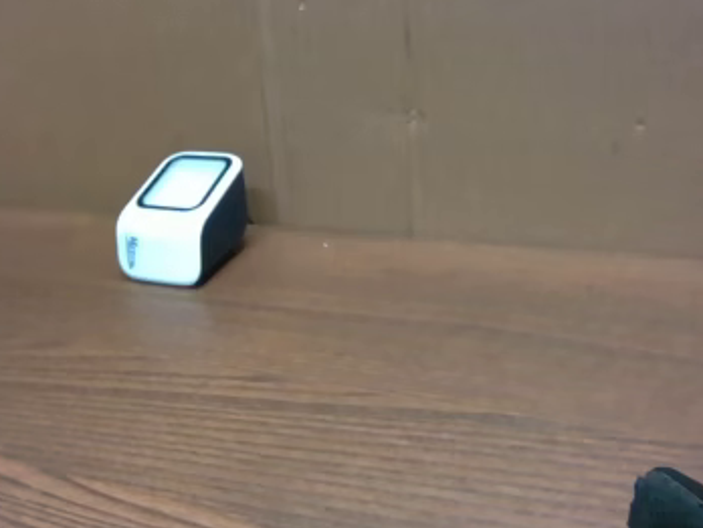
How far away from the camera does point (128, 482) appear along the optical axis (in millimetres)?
364

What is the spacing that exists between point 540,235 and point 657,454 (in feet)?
0.93

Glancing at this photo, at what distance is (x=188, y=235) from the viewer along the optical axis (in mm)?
561

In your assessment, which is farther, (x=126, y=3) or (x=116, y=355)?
(x=126, y=3)

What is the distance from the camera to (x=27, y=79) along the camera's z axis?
74.8 centimetres

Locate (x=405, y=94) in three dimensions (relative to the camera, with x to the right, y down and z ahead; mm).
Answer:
(49, -157, 608)

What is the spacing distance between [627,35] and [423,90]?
0.17 meters

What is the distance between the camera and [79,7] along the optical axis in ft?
2.24

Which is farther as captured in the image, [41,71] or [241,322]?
[41,71]

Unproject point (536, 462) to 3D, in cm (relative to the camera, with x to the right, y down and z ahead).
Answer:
(10.1, 10.9, 36.7)

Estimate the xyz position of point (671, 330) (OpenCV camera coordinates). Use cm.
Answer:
(23.0, 4.8, 48.1)

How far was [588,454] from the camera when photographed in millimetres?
372

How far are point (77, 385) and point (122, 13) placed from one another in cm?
41.3

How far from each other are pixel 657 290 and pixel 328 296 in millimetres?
266

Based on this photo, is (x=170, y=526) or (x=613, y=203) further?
(x=613, y=203)

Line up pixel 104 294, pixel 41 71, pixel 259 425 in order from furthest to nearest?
1. pixel 41 71
2. pixel 104 294
3. pixel 259 425

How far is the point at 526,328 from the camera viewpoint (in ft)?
1.62

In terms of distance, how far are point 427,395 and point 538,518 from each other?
113 millimetres

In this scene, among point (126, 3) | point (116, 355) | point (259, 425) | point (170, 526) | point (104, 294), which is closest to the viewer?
point (170, 526)

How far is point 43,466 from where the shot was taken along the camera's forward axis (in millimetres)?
377

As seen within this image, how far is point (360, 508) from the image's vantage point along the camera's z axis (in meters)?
0.34

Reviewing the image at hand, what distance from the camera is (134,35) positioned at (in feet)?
2.22

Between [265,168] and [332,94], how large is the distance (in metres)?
0.11
